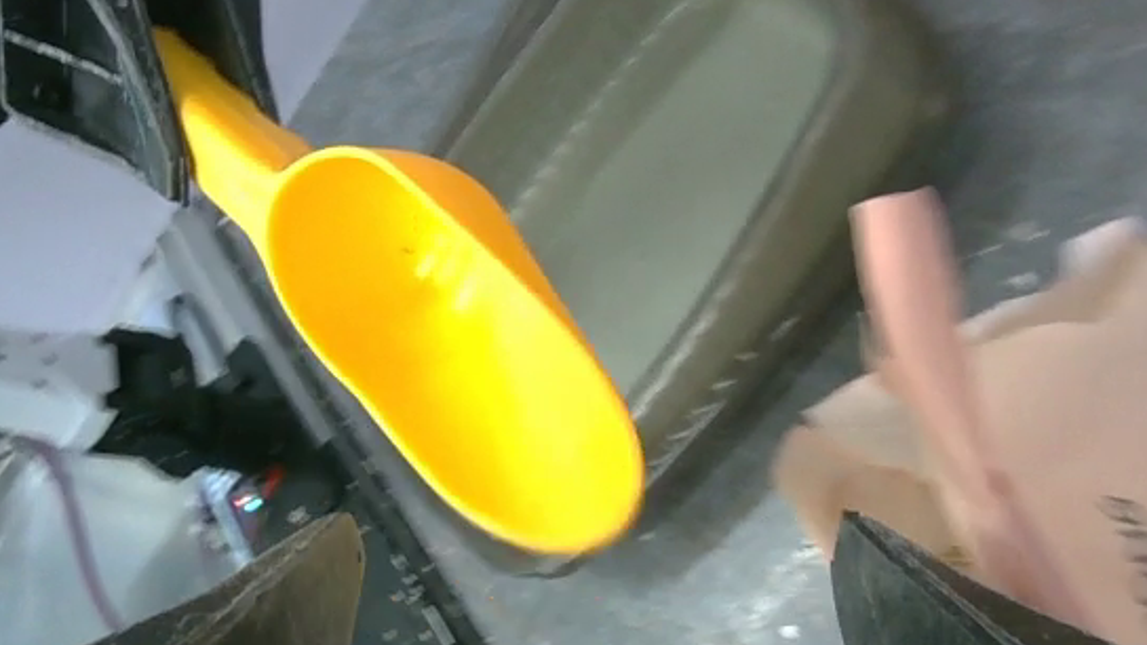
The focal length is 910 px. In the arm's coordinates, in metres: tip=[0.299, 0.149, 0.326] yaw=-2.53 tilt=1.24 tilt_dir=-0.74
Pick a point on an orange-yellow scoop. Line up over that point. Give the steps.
Orange-yellow scoop: pixel (416, 296)
Where the gripper would land: (988, 634)
Error right in the image ≈ -0.066 m
Error up in the image ≈ 0.068 m
Image right, in the arm's axes = (cos(yaw), sin(yaw)) = (cos(-2.53), sin(-2.53)) = (-0.819, -0.574)
Image up, in the arm's axes = (-sin(yaw), cos(yaw)) = (0.574, -0.819)
Move = error right × image right + error up × image up = -0.066 × (-0.819, -0.574) + 0.068 × (0.574, -0.819) = (0.093, -0.018) m
Goal = tip + move = (0.299, 0.149) + (0.093, -0.018) = (0.392, 0.131) m
Length of the move = √(0.093² + (-0.018)²) = 0.095 m
Already lined up (within 0.02 m)? 0.095 ≥ 0.02, so no
